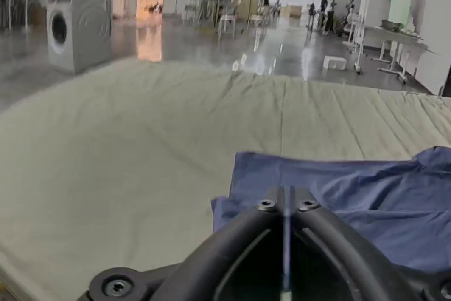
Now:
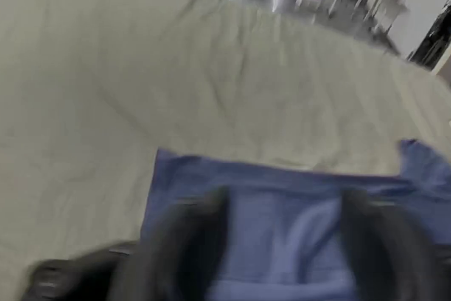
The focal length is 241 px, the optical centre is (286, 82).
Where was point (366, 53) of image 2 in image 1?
[390, 96]
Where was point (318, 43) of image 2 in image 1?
[343, 97]
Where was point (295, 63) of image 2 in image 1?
[324, 116]
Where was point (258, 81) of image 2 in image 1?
[295, 134]
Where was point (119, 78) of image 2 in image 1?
[187, 141]
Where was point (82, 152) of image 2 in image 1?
[167, 190]
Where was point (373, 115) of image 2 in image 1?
[398, 145]
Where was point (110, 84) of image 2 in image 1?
[181, 146]
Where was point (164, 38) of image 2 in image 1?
[215, 111]
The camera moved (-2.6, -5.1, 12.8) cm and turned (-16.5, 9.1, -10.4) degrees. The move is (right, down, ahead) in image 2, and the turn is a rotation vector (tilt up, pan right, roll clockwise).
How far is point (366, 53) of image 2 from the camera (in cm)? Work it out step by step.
Same point in image 1: (390, 96)
Lens distortion: too large to triangulate
Depth by eye ≈ 95.9 cm
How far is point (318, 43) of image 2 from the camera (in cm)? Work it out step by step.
Same point in image 1: (343, 97)
Lens distortion: small
With the camera's turn undone = (343, 97) rotated by (16.5, -9.1, 10.4) degrees = (307, 34)
Shift in x = 307 - 318 = -11 px
Pixels from centre = 307 - 286 = 21 px
Depth = (focal length · move right - pixels from centre · move ahead) / shift = (241 · (-2.6) - 21 · 12.8) / (-11) = (-626.6 - 268.8) / (-11) = -895.4 / (-11) = 81.4 cm
